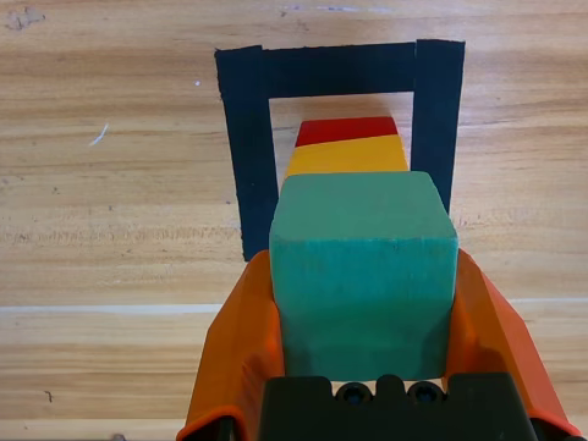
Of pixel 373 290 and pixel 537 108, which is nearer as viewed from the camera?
pixel 373 290

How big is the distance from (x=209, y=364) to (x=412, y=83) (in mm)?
152

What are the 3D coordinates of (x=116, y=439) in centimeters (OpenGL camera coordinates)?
(-11.7, -14.5, -32.0)

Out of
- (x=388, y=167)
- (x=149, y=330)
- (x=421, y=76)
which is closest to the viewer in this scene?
(x=388, y=167)

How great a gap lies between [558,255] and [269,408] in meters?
0.211

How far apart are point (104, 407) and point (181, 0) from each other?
0.248 metres

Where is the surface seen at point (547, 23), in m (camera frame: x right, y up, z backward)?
(0.101, 0.078, -0.186)

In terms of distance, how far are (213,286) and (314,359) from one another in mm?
152

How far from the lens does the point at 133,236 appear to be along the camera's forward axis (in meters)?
0.249

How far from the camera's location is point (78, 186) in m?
0.238

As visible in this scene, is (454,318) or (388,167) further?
(388,167)

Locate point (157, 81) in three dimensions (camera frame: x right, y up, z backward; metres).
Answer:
(-0.058, 0.060, -0.212)

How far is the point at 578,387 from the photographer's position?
271mm

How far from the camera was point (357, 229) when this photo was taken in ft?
0.344

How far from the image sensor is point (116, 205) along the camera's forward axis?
241 mm

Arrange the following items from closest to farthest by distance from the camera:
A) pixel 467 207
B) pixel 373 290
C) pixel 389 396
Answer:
pixel 389 396 < pixel 373 290 < pixel 467 207

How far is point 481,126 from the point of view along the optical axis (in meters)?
0.207

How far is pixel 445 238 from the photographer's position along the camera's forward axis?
0.100 metres

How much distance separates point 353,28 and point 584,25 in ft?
0.302

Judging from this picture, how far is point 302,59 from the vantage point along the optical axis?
0.202 metres

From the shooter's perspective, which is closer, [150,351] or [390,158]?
[390,158]

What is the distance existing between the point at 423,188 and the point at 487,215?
0.122 metres

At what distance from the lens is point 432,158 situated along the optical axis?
8.50 inches
